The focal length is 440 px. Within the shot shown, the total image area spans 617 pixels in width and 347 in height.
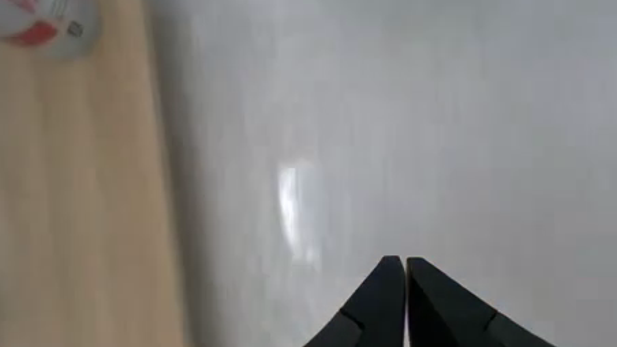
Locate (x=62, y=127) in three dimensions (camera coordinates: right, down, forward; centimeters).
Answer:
(-16.2, -3.0, 31.6)

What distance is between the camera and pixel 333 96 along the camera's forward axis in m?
0.337

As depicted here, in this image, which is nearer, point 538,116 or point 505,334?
point 505,334

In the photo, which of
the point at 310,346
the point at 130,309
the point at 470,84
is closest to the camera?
the point at 310,346

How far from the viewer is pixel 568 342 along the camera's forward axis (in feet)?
0.943

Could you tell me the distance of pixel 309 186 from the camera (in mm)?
331

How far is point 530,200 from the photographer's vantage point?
30.4 cm

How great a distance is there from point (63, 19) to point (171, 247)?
15.5 centimetres

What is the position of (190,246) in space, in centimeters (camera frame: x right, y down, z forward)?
(-8.7, 5.5, 33.9)

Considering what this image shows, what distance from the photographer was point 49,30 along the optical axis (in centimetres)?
29.1

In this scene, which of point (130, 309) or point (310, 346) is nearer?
point (310, 346)

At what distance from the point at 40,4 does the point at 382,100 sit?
0.219 meters

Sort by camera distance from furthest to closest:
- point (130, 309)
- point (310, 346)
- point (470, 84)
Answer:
1. point (470, 84)
2. point (130, 309)
3. point (310, 346)

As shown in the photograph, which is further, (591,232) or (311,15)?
(311,15)

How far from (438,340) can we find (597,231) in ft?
0.956

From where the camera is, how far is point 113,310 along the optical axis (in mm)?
292

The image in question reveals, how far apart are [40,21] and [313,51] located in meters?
0.171

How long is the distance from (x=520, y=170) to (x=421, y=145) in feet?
0.246

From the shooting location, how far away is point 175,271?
0.293 metres

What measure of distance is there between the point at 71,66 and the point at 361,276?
24.5cm

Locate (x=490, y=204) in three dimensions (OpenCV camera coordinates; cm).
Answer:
(13.3, 2.2, 30.8)

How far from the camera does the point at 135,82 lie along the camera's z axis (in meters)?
0.312

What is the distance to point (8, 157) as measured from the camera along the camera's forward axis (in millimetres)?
319
